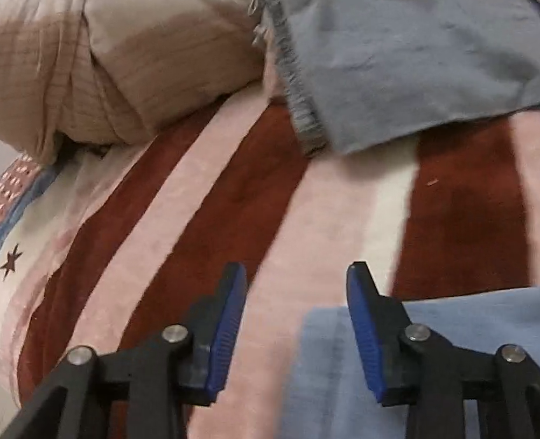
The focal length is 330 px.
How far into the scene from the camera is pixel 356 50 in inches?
7.57

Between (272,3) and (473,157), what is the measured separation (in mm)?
194

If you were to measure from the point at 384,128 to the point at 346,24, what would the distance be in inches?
3.19

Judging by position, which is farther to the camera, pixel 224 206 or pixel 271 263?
pixel 224 206

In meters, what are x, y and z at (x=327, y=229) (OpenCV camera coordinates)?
(0.034, 0.006, 0.196)

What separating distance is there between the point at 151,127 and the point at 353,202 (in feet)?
0.871

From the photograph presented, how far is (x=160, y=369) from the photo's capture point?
0.067 m

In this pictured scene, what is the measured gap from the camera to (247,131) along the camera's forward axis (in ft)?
0.974

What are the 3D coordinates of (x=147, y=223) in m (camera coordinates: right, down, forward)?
(-0.102, 0.005, 0.262)

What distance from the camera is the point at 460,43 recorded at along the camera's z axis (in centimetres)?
20.2

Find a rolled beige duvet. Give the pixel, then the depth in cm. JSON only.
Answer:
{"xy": [83, 64], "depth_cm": 28.2}

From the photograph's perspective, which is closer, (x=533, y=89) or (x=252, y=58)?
(x=533, y=89)

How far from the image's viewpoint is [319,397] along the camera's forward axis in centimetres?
12.5

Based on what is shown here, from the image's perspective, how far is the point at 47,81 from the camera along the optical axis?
26.7 cm

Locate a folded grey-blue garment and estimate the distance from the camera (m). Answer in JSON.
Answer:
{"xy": [406, 37], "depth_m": 0.195}

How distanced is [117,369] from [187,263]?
147 millimetres

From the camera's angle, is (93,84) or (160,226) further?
(93,84)

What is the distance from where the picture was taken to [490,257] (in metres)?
0.142

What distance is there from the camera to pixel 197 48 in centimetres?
30.1
